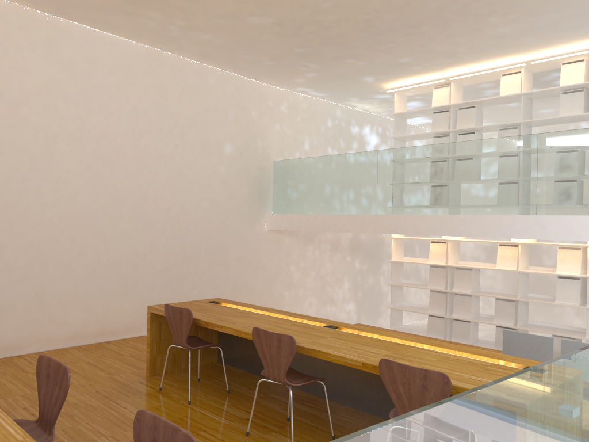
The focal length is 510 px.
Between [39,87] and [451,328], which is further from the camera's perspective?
[451,328]

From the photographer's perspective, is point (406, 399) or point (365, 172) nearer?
point (406, 399)

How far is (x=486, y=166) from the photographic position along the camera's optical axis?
5111 mm

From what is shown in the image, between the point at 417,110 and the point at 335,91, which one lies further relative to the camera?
the point at 335,91

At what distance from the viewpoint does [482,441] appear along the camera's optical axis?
72.2 inches

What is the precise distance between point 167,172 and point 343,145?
11.1 feet

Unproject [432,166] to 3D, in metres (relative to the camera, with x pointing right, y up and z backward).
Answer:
(1.50, 0.59, -5.54)

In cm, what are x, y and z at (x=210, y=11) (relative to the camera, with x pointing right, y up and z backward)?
(-84, 208, -507)

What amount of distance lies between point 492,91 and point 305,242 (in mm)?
3521

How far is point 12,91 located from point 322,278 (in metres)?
5.02

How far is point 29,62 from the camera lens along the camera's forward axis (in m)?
5.03

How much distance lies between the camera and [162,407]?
3671 mm

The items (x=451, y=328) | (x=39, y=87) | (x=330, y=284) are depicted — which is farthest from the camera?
(x=330, y=284)

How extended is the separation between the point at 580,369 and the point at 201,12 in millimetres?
4478

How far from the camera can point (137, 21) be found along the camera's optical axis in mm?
5299

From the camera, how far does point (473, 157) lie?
521 centimetres

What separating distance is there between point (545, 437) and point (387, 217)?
376 centimetres

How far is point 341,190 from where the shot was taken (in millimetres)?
6439

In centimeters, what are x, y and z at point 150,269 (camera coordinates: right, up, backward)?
(-169, -56, -600)

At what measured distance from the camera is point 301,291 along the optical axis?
7.80 meters

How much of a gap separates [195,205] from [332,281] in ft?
9.50

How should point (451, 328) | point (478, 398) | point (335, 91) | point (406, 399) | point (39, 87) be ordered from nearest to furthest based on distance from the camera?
1. point (478, 398)
2. point (406, 399)
3. point (39, 87)
4. point (451, 328)
5. point (335, 91)

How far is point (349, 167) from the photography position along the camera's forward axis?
6.35 metres
